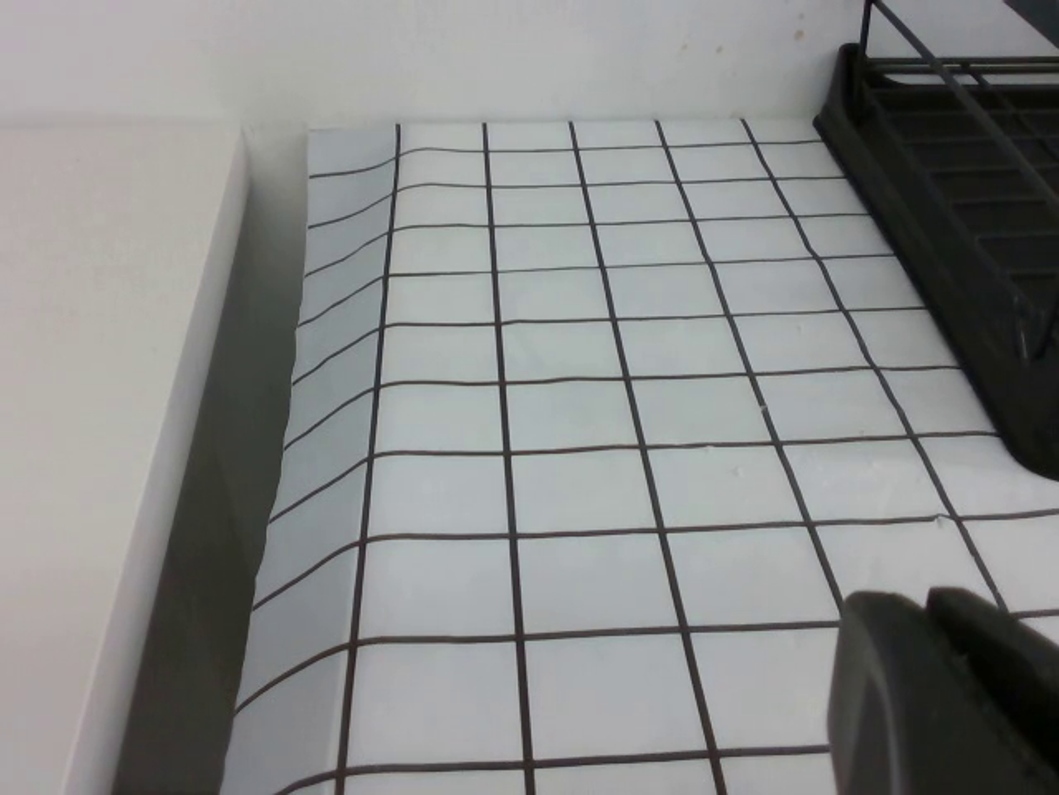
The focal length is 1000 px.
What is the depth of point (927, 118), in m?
0.551
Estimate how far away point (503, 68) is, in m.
0.536
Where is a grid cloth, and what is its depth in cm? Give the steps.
Pixel: (579, 464)
Edges: (283, 457), (1010, 457)
Apparent size = 1010 - 283 = 727 px
Actual size ≈ 27.7 cm
Distance = focal length × actual size / apparent size = 1000 × 27.7 / 727 = 38.1 cm
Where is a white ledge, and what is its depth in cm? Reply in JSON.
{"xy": [100, 416], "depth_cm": 37.1}
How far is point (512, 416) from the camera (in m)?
0.387
